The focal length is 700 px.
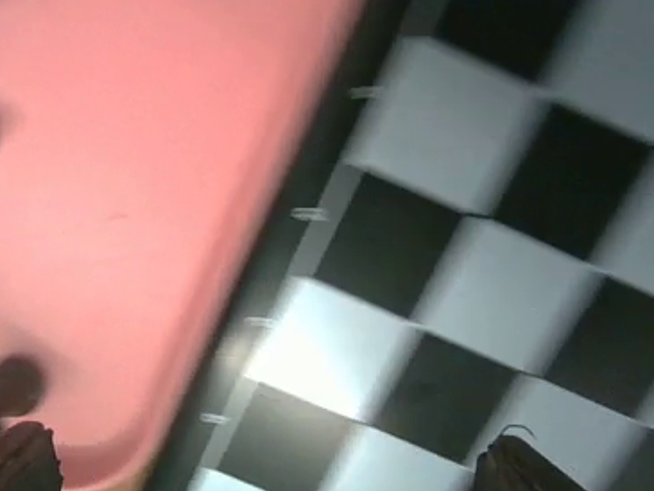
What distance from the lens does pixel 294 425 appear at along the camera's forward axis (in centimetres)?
19.0

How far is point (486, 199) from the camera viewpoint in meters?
0.169

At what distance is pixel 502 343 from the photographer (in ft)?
0.595

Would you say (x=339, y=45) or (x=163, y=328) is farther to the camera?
(x=163, y=328)

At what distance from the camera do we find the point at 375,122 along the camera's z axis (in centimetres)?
16.4

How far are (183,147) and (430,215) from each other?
6.5cm

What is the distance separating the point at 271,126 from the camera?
174 millimetres

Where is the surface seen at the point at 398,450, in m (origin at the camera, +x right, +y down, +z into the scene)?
(0.019, 0.055, 0.192)

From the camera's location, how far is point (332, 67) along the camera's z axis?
0.529 feet

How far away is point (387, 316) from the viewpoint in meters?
0.179

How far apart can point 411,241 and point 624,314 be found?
55 mm

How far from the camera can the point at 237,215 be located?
18.1 cm

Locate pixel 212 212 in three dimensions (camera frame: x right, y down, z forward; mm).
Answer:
(-30, -9, 183)

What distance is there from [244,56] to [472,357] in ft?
0.311

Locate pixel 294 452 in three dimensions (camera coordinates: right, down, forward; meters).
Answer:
(-0.009, 0.056, 0.193)

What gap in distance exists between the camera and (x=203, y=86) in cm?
17.3

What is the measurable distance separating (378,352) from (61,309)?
8.9 cm

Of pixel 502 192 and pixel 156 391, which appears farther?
pixel 156 391

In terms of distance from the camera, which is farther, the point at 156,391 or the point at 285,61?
the point at 156,391

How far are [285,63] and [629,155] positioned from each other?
0.271ft

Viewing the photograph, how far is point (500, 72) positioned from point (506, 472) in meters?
0.102
